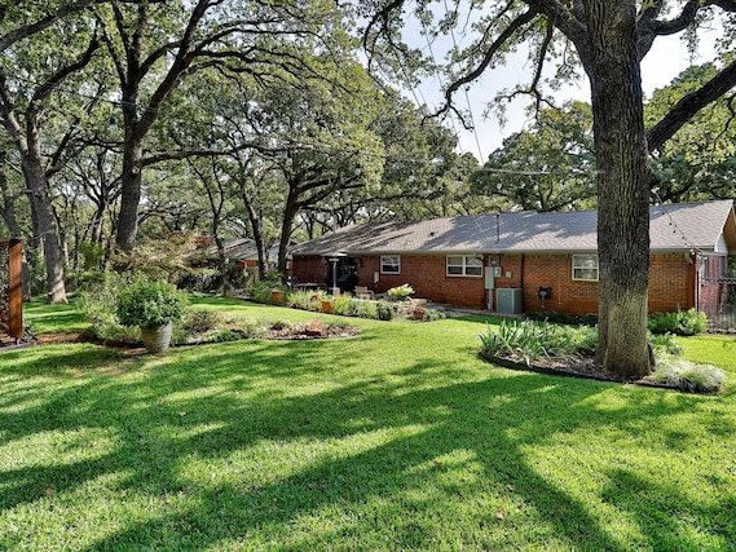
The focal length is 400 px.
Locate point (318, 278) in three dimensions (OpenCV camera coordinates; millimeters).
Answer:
(-2779, 146, 22532)

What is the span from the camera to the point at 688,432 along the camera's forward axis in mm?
4375

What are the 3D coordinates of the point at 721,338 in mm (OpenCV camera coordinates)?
(8903, 1567, 10365)

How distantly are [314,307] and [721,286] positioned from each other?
16129mm

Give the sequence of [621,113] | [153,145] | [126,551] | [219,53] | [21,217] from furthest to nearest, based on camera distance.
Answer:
[21,217] > [153,145] > [219,53] > [621,113] > [126,551]

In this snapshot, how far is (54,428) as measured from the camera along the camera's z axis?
13.8ft

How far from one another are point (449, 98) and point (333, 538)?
33.5 feet

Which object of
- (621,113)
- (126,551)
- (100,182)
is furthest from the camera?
(100,182)

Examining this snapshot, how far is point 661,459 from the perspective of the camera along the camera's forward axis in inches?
147

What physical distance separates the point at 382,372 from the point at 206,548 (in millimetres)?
4293

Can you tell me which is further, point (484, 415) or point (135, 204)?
point (135, 204)

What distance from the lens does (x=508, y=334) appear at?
25.9ft

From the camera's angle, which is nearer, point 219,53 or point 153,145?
point 219,53

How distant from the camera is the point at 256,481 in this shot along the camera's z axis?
128 inches

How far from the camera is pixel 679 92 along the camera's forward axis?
10.9 m

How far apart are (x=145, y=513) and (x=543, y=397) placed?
4.73 metres

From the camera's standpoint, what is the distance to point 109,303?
9.75 m

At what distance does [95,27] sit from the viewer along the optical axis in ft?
40.9

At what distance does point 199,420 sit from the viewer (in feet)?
14.8

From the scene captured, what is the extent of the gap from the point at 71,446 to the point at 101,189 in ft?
89.9

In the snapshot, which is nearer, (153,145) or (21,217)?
(153,145)

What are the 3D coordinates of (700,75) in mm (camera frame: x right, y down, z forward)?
(13417, -8101, 16573)

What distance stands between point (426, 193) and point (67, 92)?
15.5m
